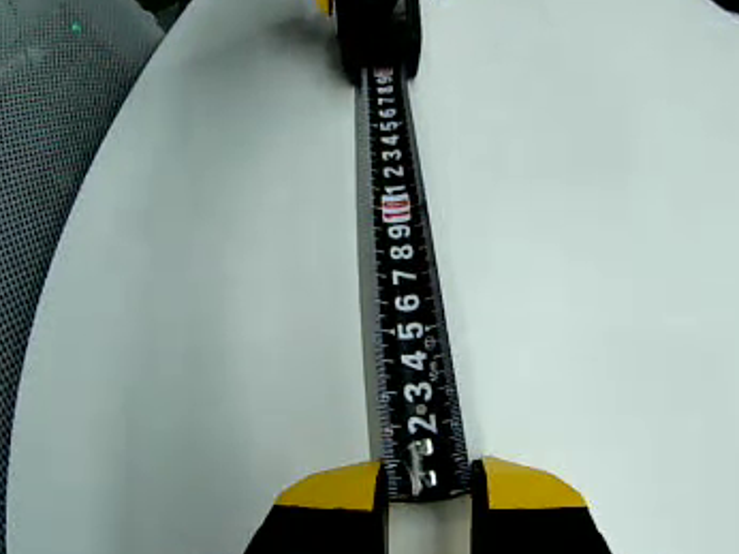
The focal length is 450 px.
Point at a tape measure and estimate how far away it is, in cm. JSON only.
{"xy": [423, 456], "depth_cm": 11.5}
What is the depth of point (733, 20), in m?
0.301
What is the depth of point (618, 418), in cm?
13.2
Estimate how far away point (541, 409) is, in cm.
13.6
